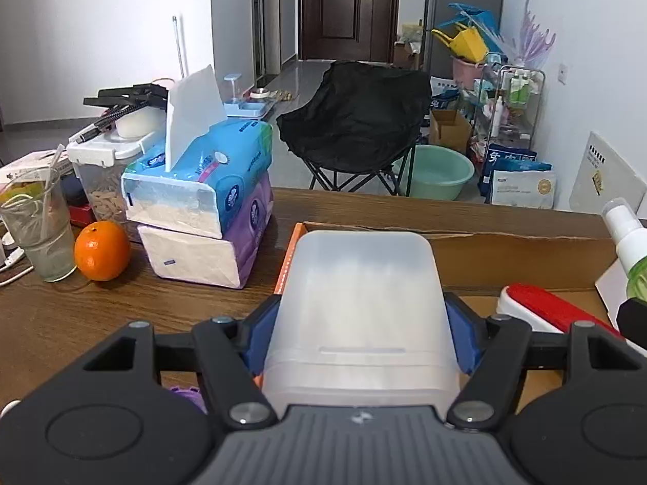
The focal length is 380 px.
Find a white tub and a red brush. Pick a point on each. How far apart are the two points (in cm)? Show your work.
White tub: at (360, 306), depth ≈ 11.5 cm
Red brush: at (549, 309), depth ≈ 28.1 cm
Offset across the image ≈ 16.4 cm
Depth offset = 28.1 − 11.5 = 16.6 cm
Total distance = √(offset across the image² + depth offset²) = √(16.4² + 16.6²) = 23.3 cm
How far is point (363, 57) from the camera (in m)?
4.432
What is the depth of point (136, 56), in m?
2.327
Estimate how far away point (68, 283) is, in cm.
32.2
